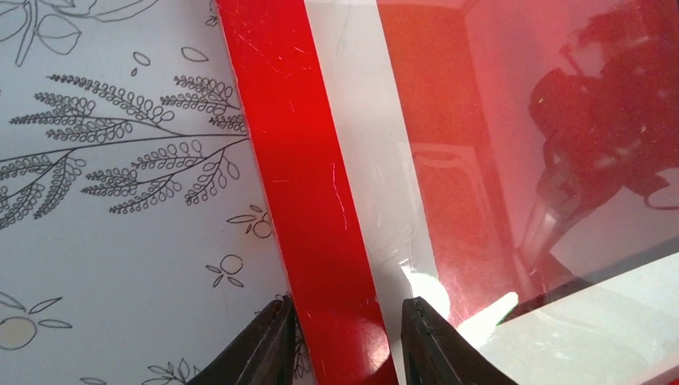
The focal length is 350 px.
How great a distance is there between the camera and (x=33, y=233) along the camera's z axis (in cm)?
8.4

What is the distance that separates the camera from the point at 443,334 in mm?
68

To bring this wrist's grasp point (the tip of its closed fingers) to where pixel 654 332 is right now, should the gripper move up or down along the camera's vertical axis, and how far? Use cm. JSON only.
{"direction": "down", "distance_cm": 2.1}

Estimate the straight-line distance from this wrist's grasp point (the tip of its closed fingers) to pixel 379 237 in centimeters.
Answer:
2.5

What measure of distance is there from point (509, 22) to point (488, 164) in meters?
0.051

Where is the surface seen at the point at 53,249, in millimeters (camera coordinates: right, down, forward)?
(-71, 14, 85)

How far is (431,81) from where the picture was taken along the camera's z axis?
11.1 cm

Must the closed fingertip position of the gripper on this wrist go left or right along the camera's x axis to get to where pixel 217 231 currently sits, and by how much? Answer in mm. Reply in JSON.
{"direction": "left", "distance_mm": 36}

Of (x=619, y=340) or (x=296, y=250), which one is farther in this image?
(x=619, y=340)

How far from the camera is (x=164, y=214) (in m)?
0.092

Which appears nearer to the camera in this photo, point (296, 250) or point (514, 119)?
point (296, 250)

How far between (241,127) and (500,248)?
92mm

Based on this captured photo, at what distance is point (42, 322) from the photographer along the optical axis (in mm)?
84

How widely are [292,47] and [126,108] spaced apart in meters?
0.046

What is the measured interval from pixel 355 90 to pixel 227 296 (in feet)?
0.230

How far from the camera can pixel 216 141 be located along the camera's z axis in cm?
9.5

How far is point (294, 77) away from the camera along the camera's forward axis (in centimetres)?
8.8

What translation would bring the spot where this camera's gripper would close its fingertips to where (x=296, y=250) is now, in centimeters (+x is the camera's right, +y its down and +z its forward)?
(-1.3, -2.0, -0.9)

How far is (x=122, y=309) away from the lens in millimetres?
89

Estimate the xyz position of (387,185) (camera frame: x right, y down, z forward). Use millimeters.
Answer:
(14, -2, 107)

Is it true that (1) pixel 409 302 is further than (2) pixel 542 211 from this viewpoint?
No

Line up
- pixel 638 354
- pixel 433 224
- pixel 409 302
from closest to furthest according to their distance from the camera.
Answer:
pixel 409 302, pixel 433 224, pixel 638 354

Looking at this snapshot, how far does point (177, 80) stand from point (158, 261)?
4.9cm

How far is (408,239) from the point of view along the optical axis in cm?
10.8

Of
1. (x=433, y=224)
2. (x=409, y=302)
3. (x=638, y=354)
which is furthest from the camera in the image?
(x=638, y=354)

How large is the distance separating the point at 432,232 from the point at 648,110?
0.351ft

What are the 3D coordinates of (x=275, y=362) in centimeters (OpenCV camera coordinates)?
(-1.4, 3.7, 7.5)
